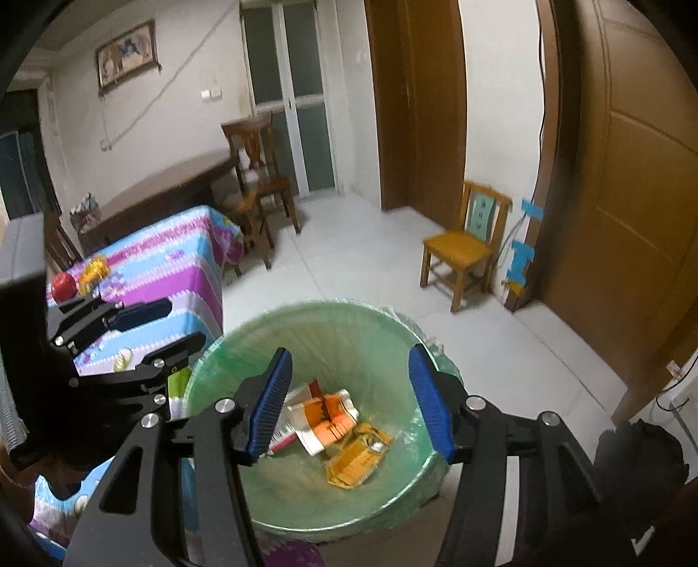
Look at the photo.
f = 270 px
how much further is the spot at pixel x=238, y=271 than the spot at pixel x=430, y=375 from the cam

approximately 56.5 inches

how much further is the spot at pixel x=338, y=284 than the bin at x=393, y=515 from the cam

approximately 49.4 inches

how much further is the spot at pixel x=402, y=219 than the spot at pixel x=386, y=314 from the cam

approximately 64.3 inches

